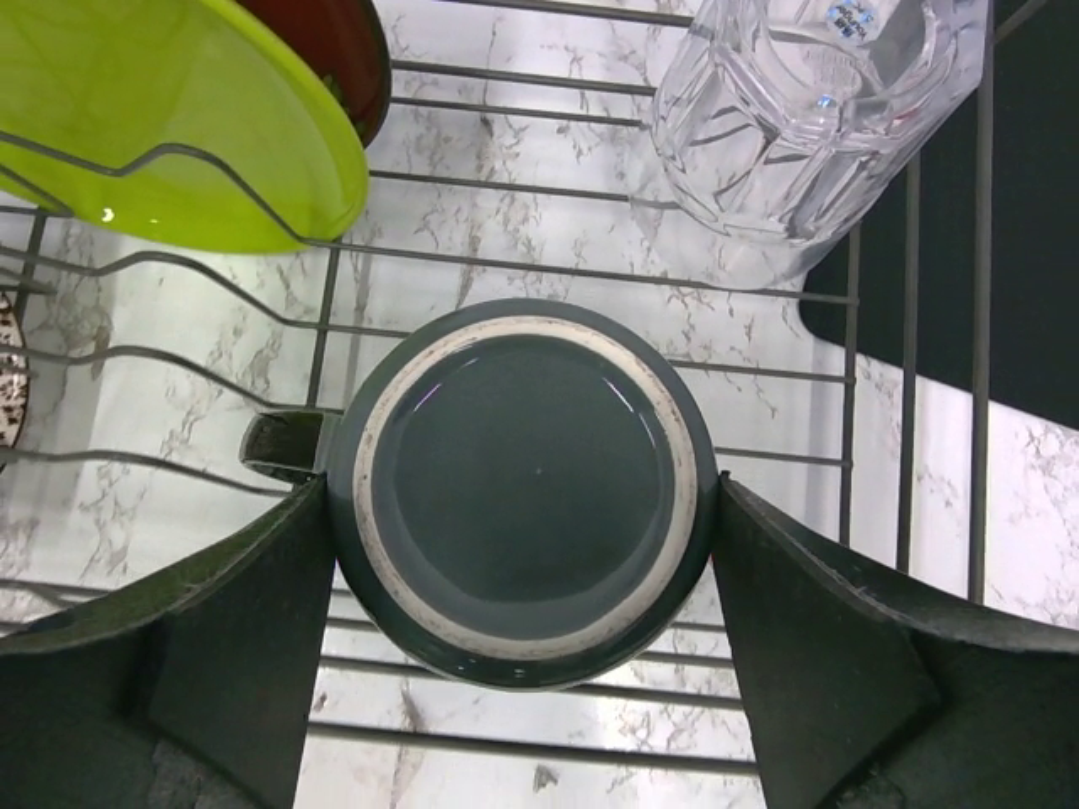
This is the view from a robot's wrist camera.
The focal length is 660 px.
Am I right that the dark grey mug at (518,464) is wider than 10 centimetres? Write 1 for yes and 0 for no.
0
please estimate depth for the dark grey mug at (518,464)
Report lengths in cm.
13.4
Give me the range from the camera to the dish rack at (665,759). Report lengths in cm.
23.7
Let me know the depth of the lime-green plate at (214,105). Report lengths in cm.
17.3
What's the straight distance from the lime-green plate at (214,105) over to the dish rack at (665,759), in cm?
25.5
